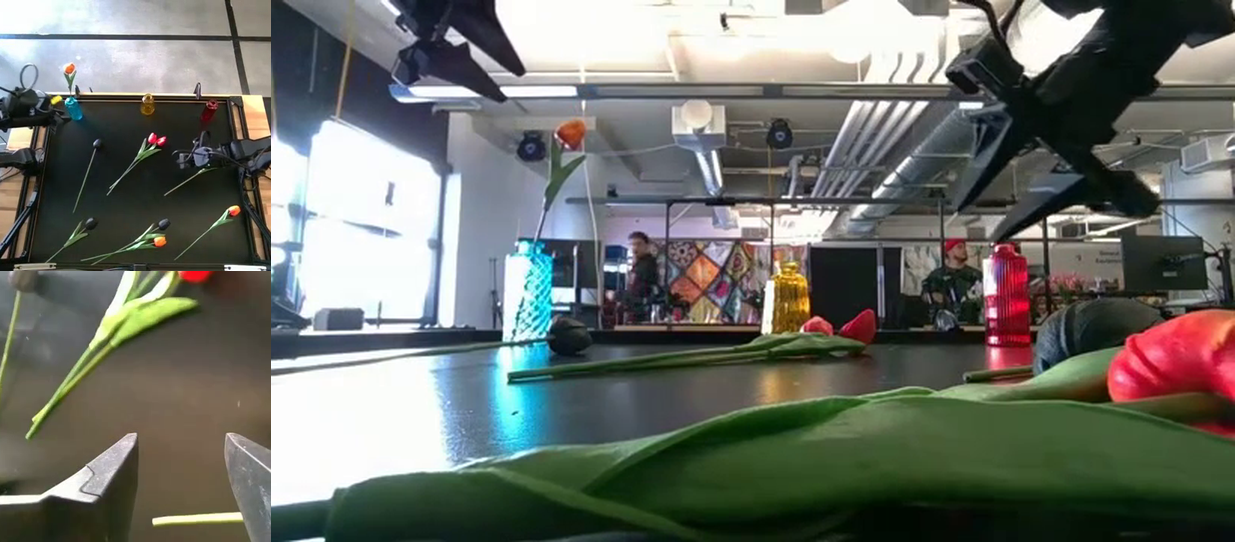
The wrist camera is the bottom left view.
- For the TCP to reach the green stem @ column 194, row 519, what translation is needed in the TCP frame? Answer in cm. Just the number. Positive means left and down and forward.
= (-1.6, +12.1, +7.7)
